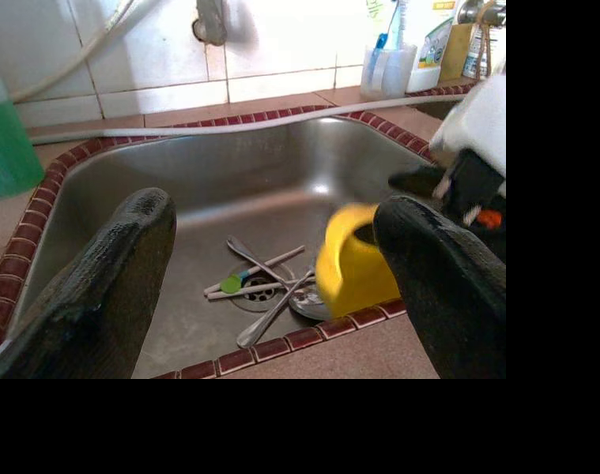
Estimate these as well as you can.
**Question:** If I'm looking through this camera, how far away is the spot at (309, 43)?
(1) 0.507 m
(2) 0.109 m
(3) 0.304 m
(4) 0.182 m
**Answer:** (1) 0.507 m

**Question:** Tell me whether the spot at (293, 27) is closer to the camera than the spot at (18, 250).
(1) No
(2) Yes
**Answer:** (1) No

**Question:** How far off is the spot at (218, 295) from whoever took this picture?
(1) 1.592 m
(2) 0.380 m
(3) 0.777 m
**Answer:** (2) 0.380 m

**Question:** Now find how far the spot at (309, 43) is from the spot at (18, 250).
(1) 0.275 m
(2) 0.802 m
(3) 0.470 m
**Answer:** (3) 0.470 m

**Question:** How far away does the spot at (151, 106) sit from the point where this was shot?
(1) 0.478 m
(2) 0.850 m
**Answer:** (1) 0.478 m

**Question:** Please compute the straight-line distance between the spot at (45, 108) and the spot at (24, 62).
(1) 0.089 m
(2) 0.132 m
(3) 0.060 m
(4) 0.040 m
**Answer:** (3) 0.060 m

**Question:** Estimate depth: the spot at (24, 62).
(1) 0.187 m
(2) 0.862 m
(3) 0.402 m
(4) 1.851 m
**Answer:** (3) 0.402 m

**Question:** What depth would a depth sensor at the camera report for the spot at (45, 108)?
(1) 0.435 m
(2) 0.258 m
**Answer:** (1) 0.435 m

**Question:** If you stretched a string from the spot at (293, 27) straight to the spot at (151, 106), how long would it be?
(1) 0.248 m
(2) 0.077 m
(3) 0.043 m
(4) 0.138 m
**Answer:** (1) 0.248 m

